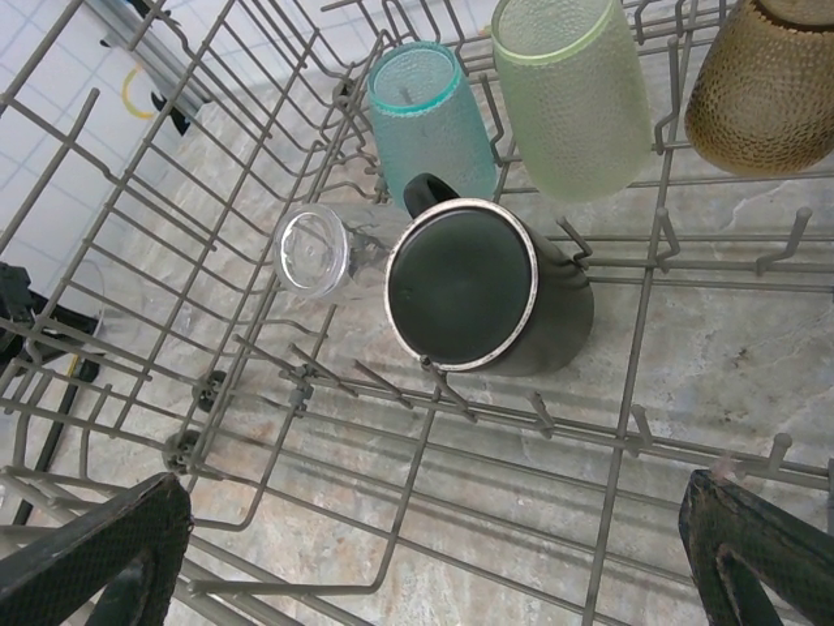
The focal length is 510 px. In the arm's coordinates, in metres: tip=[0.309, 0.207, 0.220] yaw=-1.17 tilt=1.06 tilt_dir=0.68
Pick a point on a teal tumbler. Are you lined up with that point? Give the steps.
Teal tumbler: at (426, 123)
Spot straight below the gripper: (619, 575)
Offset right in the image ~ -0.040 m
Offset up in the image ~ 0.217 m
Image right, in the arm's axes = (cos(yaw), sin(yaw)) = (cos(-1.17), sin(-1.17)) = (0.390, -0.921)
Image up, in the arm's axes = (-sin(yaw), cos(yaw)) = (0.921, 0.390)
Move = offset right * image right + offset up * image up = -0.040 * (0.390, -0.921) + 0.217 * (0.921, 0.390) = (0.184, 0.121) m
New position = tip + move = (0.309, 0.207) + (0.184, 0.121) = (0.493, 0.328) m
Length of the move = sqrt(0.184**2 + 0.121**2) = 0.220 m
Lined up (within 0.02 m)? 0.220 >= 0.02, so no
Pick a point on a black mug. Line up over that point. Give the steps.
Black mug: at (485, 296)
Spot straight below the gripper: (619, 575)
Offset right in the image ~ -0.018 m
Offset up in the image ~ 0.103 m
Image right, in the arm's axes = (cos(yaw), sin(yaw)) = (cos(-1.17), sin(-1.17)) = (0.390, -0.921)
Image up, in the arm's axes = (-sin(yaw), cos(yaw)) = (0.921, 0.390)
Move = offset right * image right + offset up * image up = -0.018 * (0.390, -0.921) + 0.103 * (0.921, 0.390) = (0.088, 0.057) m
New position = tip + move = (0.309, 0.207) + (0.088, 0.057) = (0.397, 0.264) m
Length of the move = sqrt(0.088**2 + 0.057**2) = 0.105 m
Lined up already (within 0.02 m)? 0.105 >= 0.02, so no
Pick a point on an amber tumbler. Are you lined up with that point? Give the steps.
Amber tumbler: at (760, 114)
Spot straight below the gripper: (619, 575)
Offset right in the image ~ 0.109 m
Offset up in the image ~ 0.170 m
Image right, in the arm's axes = (cos(yaw), sin(yaw)) = (cos(-1.17), sin(-1.17)) = (0.390, -0.921)
Image up, in the arm's axes = (-sin(yaw), cos(yaw)) = (0.921, 0.390)
Move = offset right * image right + offset up * image up = 0.109 * (0.390, -0.921) + 0.170 * (0.921, 0.390) = (0.199, -0.034) m
New position = tip + move = (0.309, 0.207) + (0.199, -0.034) = (0.508, 0.173) m
Length of the move = sqrt(0.199**2 + (-0.034)**2) = 0.202 m
Lined up (within 0.02 m)? 0.202 >= 0.02, so no
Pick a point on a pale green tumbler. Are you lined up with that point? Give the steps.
Pale green tumbler: at (566, 52)
Spot straight below the gripper: (619, 575)
Offset right in the image ~ 0.039 m, after correcting for the viewing angle (in raw pixels, the point is left of the landing spot)
Offset up in the image ~ 0.195 m
Image right, in the arm's axes = (cos(yaw), sin(yaw)) = (cos(-1.17), sin(-1.17)) = (0.390, -0.921)
Image up, in the arm's axes = (-sin(yaw), cos(yaw)) = (0.921, 0.390)
Move = offset right * image right + offset up * image up = 0.039 * (0.390, -0.921) + 0.195 * (0.921, 0.390) = (0.195, 0.040) m
New position = tip + move = (0.309, 0.207) + (0.195, 0.040) = (0.504, 0.247) m
Length of the move = sqrt(0.195**2 + 0.040**2) = 0.199 m
Lined up (within 0.02 m)? 0.199 >= 0.02, so no
